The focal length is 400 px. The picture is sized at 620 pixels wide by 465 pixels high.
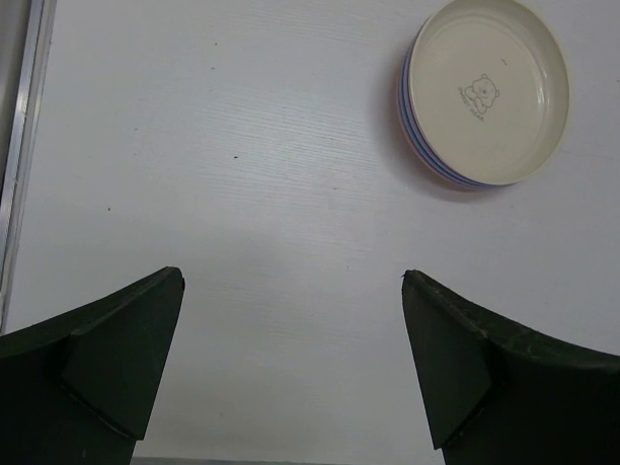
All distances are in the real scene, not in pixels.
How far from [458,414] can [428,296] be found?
0.034 metres

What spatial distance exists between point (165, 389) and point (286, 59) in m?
0.365

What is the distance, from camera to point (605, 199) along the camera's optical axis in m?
0.489

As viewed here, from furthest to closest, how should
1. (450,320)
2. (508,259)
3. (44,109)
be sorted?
(508,259)
(44,109)
(450,320)

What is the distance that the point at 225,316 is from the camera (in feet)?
1.334

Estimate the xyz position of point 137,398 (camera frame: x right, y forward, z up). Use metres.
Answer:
(-0.049, 0.112, -0.047)

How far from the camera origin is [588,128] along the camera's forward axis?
0.487 meters

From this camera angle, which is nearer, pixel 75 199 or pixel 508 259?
pixel 75 199

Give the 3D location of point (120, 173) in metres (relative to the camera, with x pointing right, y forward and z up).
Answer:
(-0.190, 0.393, 0.059)

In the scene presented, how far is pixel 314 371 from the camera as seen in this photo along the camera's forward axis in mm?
421

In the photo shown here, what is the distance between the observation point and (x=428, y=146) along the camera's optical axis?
15.59 inches

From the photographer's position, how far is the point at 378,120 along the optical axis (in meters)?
0.441

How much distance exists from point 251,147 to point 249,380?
0.242 m

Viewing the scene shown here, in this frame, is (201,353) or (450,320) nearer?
(450,320)

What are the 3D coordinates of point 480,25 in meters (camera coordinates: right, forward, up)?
(0.183, 0.425, 0.221)

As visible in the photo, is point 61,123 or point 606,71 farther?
point 606,71

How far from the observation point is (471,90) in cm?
42.9

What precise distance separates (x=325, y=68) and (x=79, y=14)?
254 millimetres

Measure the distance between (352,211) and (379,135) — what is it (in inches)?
3.55

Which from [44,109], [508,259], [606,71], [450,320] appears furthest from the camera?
[606,71]

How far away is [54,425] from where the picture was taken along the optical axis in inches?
2.99

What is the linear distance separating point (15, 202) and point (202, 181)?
0.181 m

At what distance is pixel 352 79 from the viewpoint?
43.7cm
